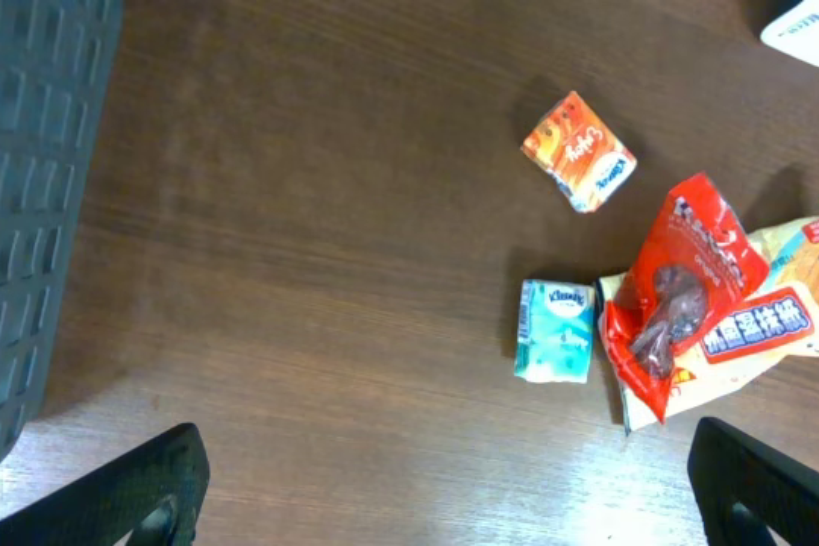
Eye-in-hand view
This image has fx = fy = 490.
A card covers exactly one half of the image, right or left. Which half must it be if the red bag @ x=698, y=270 is showing?

left

If paint floods the photo upward from the bottom, does the barcode stay clear of it longer than the orange packet @ x=574, y=146?

no

Seen from the wrist camera, if a straight sideways move brings the gripper against the barcode, which side of the barcode, right or left, stays untouched?

right

